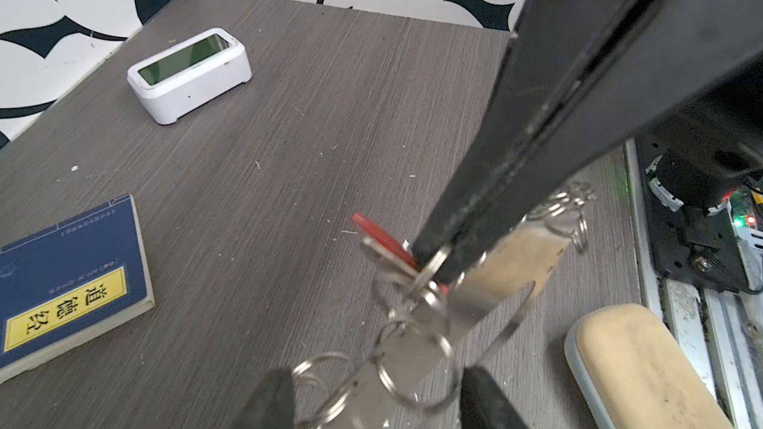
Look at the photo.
For a loop over y counting up from 0 in top-left-origin pixel coordinates, which is reached first, the white digital clock at pixel (180, 77) or the yellow label at pixel (70, 306)? the white digital clock
If the blue book at pixel (27, 301) started tipping sideways toward the white digital clock at pixel (180, 77), which side of the blue book at pixel (27, 301), left or right as the camera sees it, would need a brace? right
To find the blue book at pixel (27, 301) in the image after spotting the white digital clock at pixel (180, 77), should I look right or left? left
If a horizontal line swept up the image from its bottom edge, which would it touch first, the yellow label at pixel (70, 306) or the white digital clock at pixel (180, 77)? the yellow label
